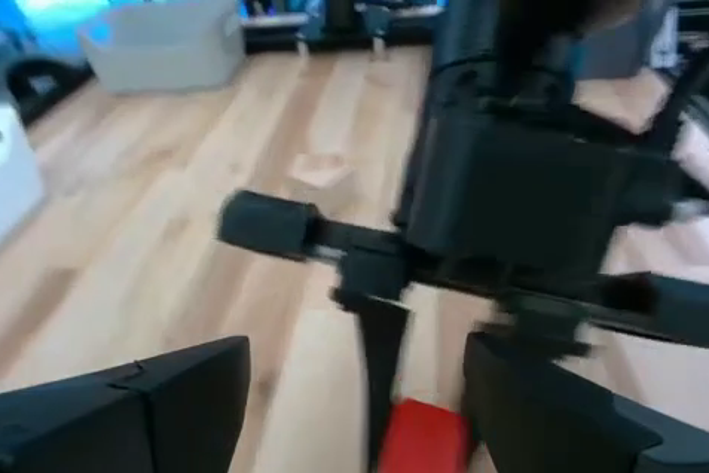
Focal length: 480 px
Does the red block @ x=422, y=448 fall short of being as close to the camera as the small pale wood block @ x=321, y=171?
no

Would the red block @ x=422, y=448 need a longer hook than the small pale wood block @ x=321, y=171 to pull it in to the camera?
no

